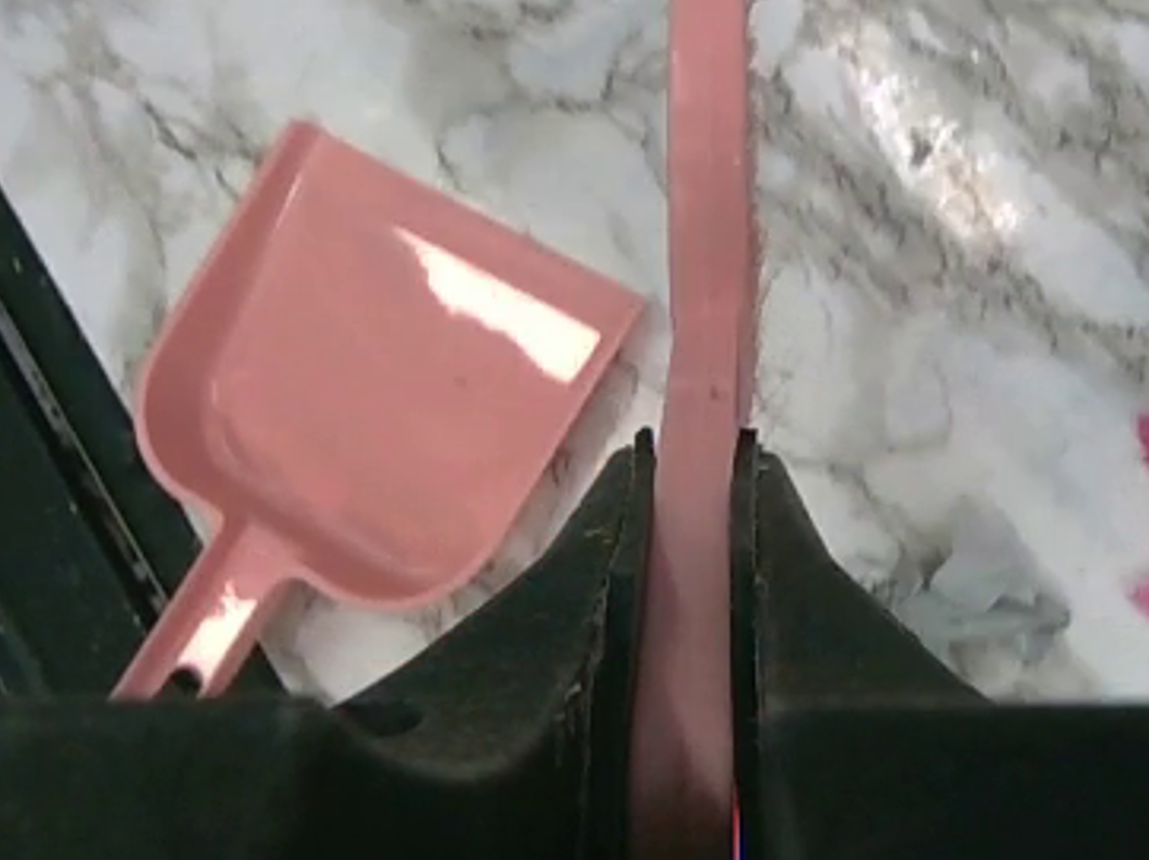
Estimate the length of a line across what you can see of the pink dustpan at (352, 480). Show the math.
Physical size ≈ 13.1 cm
Edge pixels: (149, 359), (487, 561)
Size in pixels = √((487 − 149)² + (561 − 359)²) = 394 px
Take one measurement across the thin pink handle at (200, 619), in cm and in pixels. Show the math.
Physical size ≈ 2.8 cm
Edge pixels: (173, 601), (250, 652)
Size in pixels = √((250 − 173)² + (652 − 601)²) = 92 px
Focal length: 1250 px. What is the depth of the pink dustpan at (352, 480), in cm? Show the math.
Depth = focal length × physical size / size in pixels = 1250 × 13.1 / 394 = 41.6 cm
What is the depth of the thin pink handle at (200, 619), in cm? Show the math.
Depth = focal length × physical size / size in pixels = 1250 × 2.8 / 92 = 38.0 cm
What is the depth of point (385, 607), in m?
0.381
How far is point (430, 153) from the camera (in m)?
0.422
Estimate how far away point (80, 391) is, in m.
0.450
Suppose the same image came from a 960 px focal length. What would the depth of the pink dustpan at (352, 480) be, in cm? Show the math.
Depth = focal length × physical size / size in pixels = 960 × 13.1 / 394 = 31.9 cm
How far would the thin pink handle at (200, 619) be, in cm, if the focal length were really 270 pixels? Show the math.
Depth = focal length × physical size / size in pixels = 270 × 2.8 / 92 = 8.2 cm
